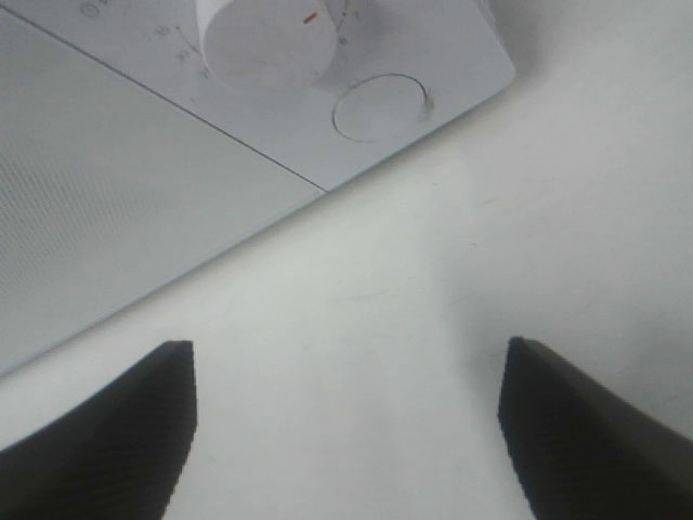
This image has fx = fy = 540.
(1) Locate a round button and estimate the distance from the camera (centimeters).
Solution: (379, 105), 20.1 cm
